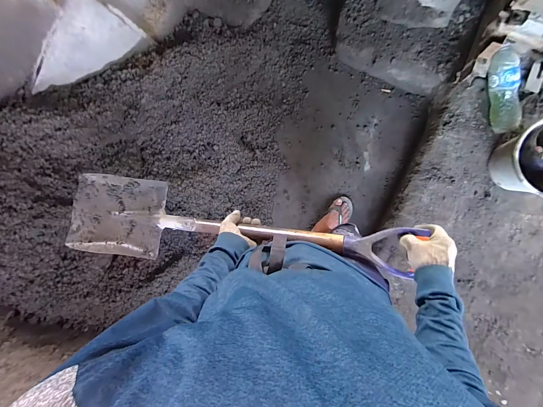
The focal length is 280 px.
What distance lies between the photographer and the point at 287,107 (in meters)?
1.313

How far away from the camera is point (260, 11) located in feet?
4.106

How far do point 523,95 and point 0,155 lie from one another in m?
1.678

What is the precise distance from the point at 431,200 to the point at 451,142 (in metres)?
0.234

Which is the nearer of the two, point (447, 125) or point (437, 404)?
point (437, 404)

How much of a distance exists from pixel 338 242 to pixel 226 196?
73.9 centimetres

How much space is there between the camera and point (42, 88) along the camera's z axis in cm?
92.9

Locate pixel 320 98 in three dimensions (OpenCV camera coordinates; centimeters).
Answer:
(23.4, -50.0, 130.8)

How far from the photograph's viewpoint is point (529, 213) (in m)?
1.036

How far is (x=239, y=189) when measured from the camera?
129.3cm

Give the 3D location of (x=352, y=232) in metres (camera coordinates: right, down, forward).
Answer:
(0.242, 0.088, 0.821)

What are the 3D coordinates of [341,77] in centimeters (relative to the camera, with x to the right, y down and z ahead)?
(32.9, -59.6, 129.9)

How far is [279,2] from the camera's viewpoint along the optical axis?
4.171 feet

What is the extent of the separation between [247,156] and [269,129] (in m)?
0.177

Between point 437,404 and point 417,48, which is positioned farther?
point 417,48

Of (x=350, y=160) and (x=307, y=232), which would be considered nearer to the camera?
(x=307, y=232)

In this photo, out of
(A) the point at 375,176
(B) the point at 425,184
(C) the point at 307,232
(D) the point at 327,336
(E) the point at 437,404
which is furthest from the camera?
(A) the point at 375,176

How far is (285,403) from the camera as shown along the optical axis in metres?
0.179

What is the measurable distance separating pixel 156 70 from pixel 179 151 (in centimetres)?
32.6

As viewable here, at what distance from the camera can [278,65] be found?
1.285 m

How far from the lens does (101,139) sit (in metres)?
0.984

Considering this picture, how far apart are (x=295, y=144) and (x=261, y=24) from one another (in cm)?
55.9

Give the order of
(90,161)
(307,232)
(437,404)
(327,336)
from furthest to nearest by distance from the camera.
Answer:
(90,161), (307,232), (327,336), (437,404)
